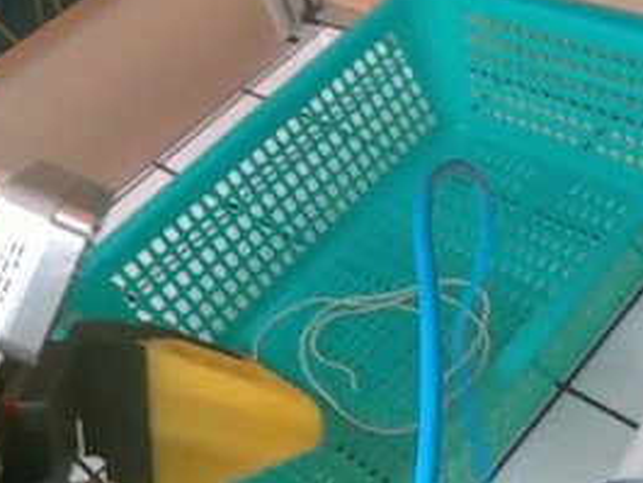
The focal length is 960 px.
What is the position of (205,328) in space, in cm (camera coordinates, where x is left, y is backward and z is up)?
(7.1, -60.5, -5.4)

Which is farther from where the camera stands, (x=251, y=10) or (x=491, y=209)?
(x=251, y=10)

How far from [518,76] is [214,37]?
0.35 meters

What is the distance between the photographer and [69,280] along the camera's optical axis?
239 millimetres

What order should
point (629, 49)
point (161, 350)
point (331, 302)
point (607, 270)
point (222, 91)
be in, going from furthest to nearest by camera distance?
1. point (222, 91)
2. point (331, 302)
3. point (629, 49)
4. point (607, 270)
5. point (161, 350)

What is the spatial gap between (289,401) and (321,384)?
0.24 metres

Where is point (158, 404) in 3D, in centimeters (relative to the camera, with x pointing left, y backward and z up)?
(5.2, -31.5, -5.2)

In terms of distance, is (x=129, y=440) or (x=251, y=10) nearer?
(x=129, y=440)

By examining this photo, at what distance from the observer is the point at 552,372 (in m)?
0.49

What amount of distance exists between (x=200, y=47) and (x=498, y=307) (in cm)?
43.5

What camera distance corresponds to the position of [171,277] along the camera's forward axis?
58.3 centimetres

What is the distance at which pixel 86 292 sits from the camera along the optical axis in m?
0.55

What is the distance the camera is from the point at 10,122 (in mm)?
784

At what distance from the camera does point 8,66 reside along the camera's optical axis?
767 millimetres

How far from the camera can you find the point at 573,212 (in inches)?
23.52

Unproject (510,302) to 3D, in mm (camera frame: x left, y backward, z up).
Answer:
(-113, -565, -36)

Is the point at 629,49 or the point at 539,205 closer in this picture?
the point at 629,49

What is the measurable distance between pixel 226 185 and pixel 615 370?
0.25 meters

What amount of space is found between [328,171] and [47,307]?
40.9 cm

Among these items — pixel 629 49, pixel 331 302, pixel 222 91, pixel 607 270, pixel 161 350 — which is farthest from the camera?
pixel 222 91

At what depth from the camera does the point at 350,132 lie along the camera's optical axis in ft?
2.10

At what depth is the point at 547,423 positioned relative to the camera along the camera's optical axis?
505mm

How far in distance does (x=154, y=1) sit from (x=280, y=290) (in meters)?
0.33
